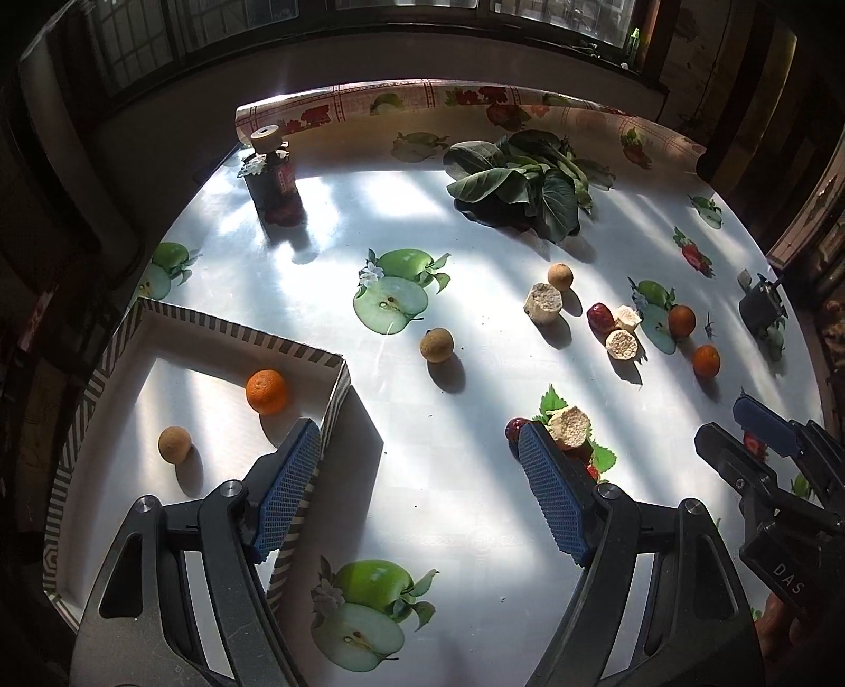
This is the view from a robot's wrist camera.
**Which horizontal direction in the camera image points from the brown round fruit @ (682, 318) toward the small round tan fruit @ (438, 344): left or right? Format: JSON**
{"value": "left"}

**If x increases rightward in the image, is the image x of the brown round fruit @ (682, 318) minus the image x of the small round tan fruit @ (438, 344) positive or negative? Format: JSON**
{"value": "positive"}

